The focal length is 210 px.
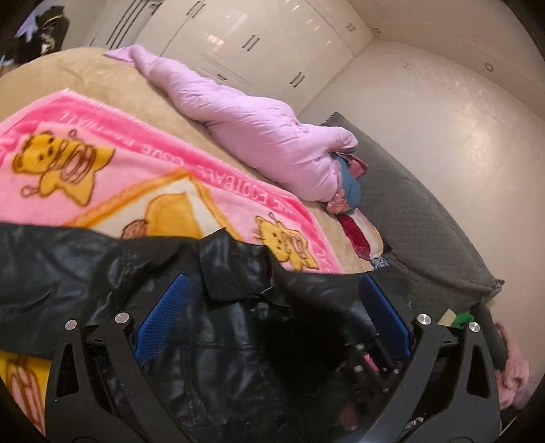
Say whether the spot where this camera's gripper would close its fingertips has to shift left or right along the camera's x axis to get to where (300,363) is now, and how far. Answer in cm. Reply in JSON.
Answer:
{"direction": "right", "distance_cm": 4.6}

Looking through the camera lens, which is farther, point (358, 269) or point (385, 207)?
point (385, 207)

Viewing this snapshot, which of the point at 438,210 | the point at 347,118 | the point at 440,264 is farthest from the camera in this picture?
the point at 347,118

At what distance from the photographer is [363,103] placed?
1940mm

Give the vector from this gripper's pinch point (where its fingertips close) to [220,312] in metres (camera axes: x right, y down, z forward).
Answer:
(-0.077, 0.110, 0.156)

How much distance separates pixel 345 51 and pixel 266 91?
129.6cm

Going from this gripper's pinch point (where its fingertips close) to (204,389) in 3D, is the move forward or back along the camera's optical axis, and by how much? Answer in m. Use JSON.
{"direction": "forward", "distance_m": 0.049}

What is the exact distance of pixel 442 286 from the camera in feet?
2.924

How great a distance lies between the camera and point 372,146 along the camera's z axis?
1.612m

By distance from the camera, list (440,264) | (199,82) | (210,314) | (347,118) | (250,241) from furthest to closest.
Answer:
(347,118)
(440,264)
(199,82)
(250,241)
(210,314)

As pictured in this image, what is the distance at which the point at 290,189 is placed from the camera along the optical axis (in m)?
0.916

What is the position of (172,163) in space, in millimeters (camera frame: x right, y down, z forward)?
(-233, -126, 444)

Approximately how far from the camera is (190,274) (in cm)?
28.9

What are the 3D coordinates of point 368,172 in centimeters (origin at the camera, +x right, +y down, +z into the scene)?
(75.6, -35.3, 150.9)

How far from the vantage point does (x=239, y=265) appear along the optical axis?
14.90 inches

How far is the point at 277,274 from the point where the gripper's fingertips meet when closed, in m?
0.288

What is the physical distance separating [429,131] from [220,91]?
171.7 centimetres

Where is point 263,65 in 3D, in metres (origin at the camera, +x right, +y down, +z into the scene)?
(-0.107, -1.806, 2.032)

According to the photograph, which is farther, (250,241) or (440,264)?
(440,264)

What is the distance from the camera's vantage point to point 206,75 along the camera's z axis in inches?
75.45

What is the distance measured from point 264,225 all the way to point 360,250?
0.689m

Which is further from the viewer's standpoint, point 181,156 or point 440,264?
point 440,264

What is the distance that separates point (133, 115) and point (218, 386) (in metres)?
0.733

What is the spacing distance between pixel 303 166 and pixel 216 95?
475 mm

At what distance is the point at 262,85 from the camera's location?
87.73 inches

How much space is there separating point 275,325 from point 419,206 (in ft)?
4.382

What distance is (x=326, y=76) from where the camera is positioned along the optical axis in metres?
2.336
